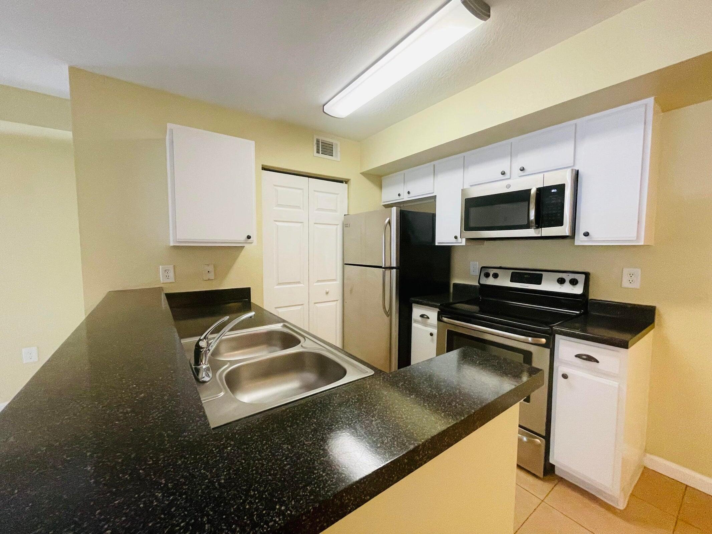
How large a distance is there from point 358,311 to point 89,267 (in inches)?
79.1

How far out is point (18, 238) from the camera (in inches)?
87.4

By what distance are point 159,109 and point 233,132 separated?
0.49m

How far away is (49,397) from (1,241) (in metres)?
2.64

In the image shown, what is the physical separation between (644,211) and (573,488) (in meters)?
1.58

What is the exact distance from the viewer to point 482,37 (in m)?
1.48

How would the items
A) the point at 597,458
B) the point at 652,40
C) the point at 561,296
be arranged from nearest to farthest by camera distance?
the point at 652,40
the point at 597,458
the point at 561,296

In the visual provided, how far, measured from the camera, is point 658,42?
1.26m

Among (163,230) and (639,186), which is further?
(163,230)

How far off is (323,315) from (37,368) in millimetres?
2495

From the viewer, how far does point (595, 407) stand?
149cm

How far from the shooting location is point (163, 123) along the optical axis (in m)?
2.05

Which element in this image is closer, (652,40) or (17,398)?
(17,398)

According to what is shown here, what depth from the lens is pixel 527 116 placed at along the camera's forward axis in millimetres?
1702

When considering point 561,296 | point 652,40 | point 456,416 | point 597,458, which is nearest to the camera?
point 456,416

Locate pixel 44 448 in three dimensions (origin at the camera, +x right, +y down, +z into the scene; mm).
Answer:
(-456, 265, 422)

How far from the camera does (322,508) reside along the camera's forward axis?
13.7 inches

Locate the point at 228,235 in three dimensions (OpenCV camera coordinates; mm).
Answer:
(-891, -221, 2023)

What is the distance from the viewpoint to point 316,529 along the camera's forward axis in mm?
344

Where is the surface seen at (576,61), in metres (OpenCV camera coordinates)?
(1.13, -1.06, 1.48)

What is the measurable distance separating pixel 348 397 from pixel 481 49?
187 centimetres

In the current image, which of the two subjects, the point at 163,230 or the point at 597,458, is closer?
the point at 597,458

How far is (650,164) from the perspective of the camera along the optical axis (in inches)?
59.2
